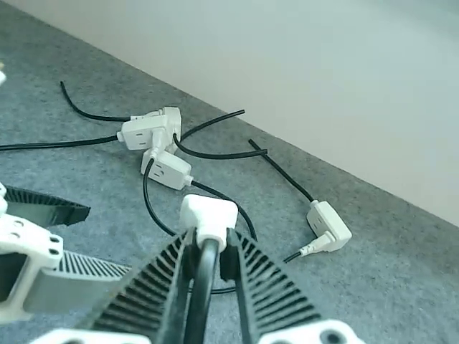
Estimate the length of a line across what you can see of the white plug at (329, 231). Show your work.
Actual size ~ 4.2 cm
Endpoints: (312, 228), (351, 235)
Apparent size = sqrt((351 - 312)**2 + (235 - 228)**2) = 40 px
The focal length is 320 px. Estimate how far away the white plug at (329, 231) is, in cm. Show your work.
Depth = focal length * actual size / apparent size = 320 * 4.2 / 40 = 33.6 cm
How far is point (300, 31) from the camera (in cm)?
38.8
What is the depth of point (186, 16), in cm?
43.2
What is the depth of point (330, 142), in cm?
45.1
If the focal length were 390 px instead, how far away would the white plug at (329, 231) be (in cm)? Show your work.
Depth = focal length * actual size / apparent size = 390 * 4.2 / 40 = 41.0 cm
